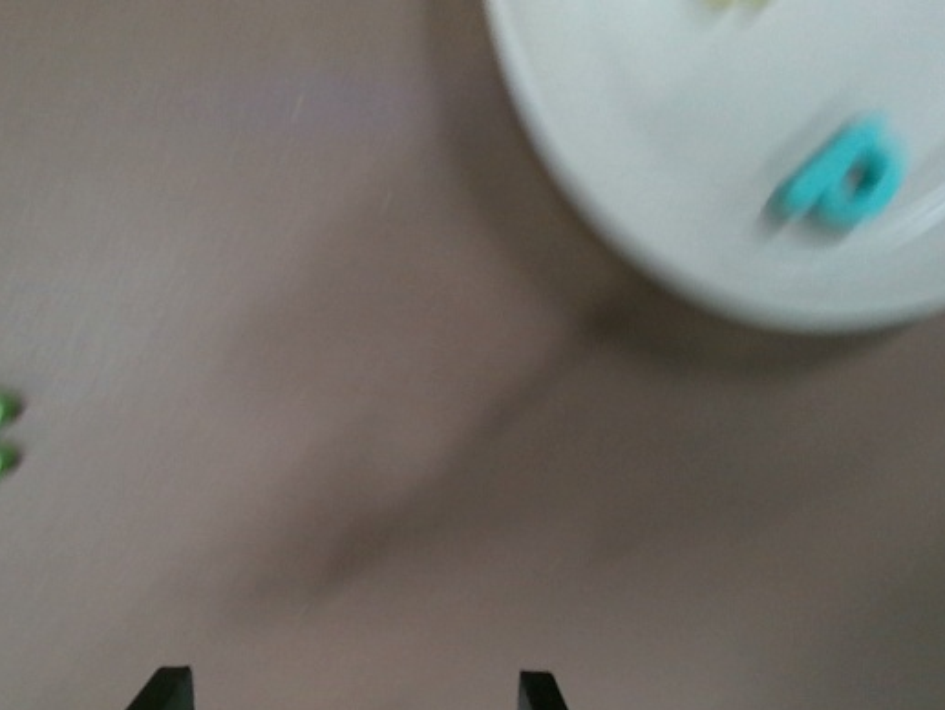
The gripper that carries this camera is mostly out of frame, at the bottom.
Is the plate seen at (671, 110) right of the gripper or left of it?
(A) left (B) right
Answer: B
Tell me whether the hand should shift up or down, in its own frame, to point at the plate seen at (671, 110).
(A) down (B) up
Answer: B
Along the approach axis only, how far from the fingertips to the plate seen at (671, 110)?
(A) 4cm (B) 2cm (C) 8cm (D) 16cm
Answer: A
